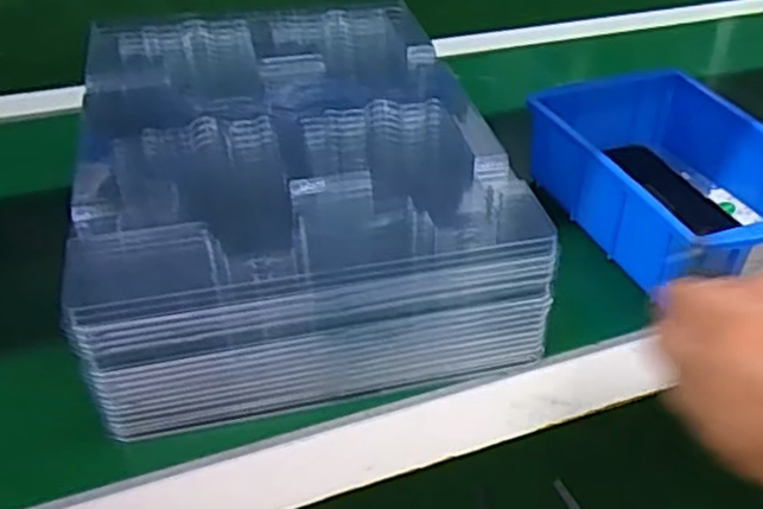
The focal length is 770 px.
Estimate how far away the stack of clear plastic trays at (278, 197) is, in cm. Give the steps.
Edges: (67, 234), (558, 237)
Real size ≈ 29.9 cm
Size in pixels = √((558 - 67)² + (237 - 234)²) = 491 px
Distance = focal length × real size / size in pixels = 770 × 29.9 / 491 = 46.9 cm
